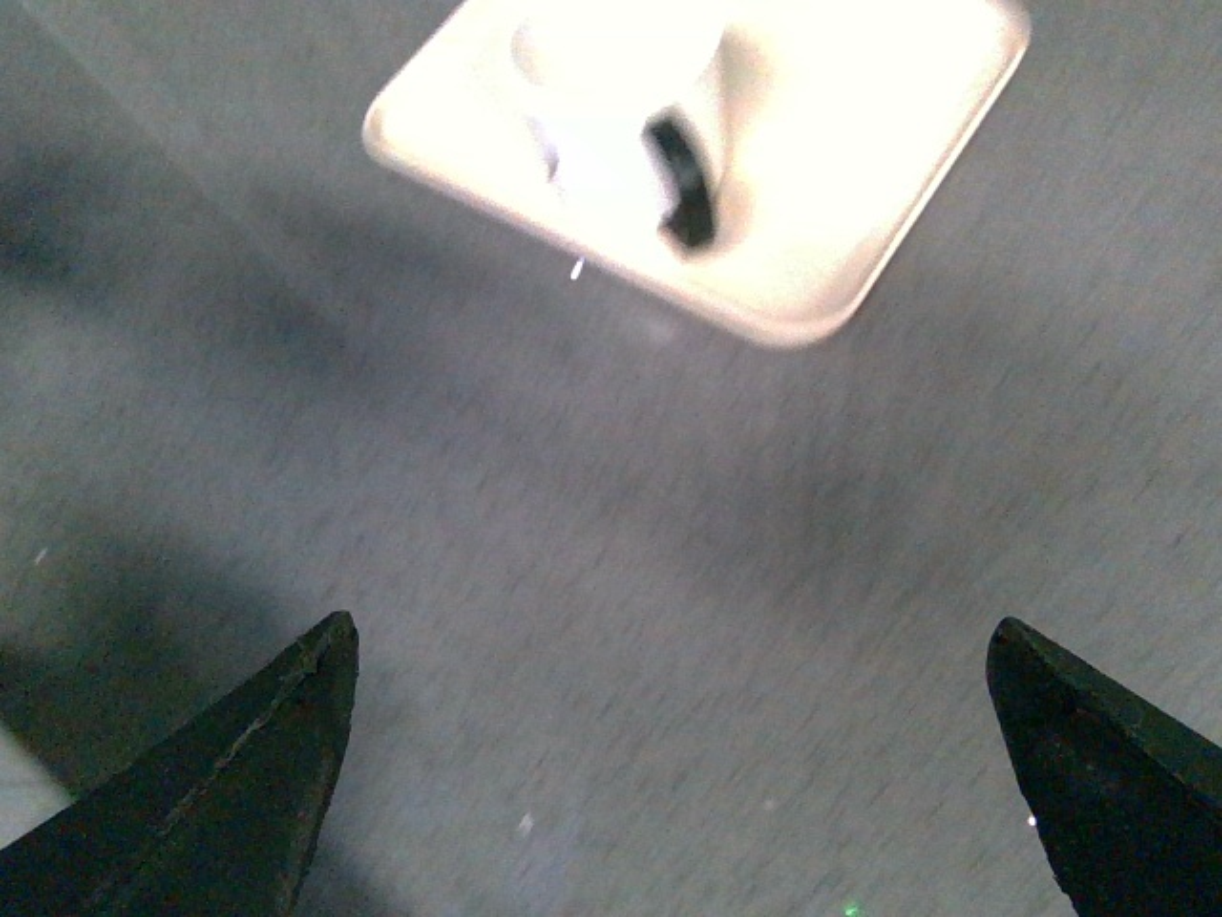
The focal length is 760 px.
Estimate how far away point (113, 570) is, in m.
0.354
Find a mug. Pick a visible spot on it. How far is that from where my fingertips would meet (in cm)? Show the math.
Where the fingertips would meet: pixel (671, 638), depth ≈ 10.0 cm
Mug: pixel (655, 132), depth ≈ 30.2 cm
Ahead = object depth - fingertip depth = 30.2 - 10.0 = 20.2 cm
Right of the fingertips ≈ 1.0 cm
Down from the fingertips ≈ -15.6 cm
Total distance = √(ahead² + right² + down²) = √(20.2² + 1.0² + (-15.6)²) = 25.5 cm
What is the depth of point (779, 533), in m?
0.305
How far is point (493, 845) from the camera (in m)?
0.284
